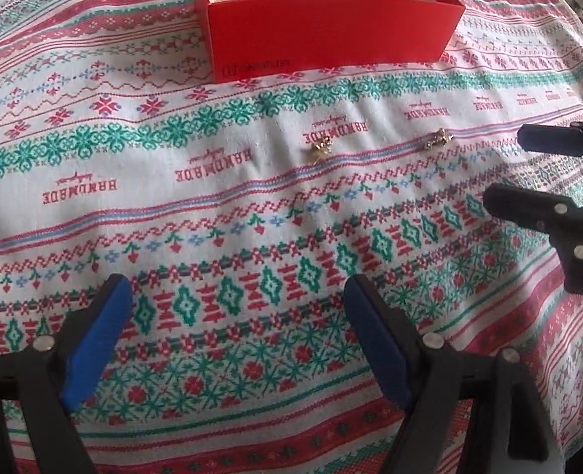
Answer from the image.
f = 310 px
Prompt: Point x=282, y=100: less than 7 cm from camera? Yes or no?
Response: No.

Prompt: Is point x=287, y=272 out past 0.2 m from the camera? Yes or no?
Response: No.

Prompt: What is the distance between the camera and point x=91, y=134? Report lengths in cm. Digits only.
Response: 12.4

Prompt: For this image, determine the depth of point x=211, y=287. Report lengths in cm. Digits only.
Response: 12.1

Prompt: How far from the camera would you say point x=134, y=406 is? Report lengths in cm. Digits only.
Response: 9.3

